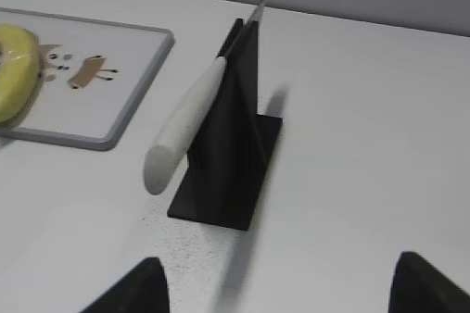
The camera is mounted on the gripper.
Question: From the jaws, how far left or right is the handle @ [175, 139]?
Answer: 64 mm left, more or less.

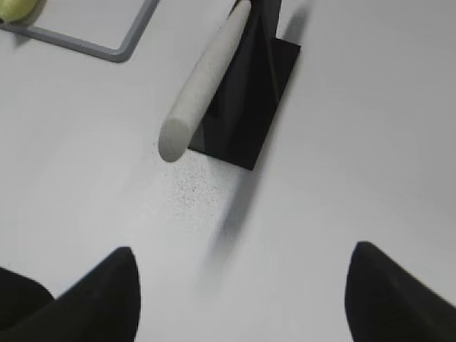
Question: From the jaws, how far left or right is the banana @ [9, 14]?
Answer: 223 mm left, more or less.

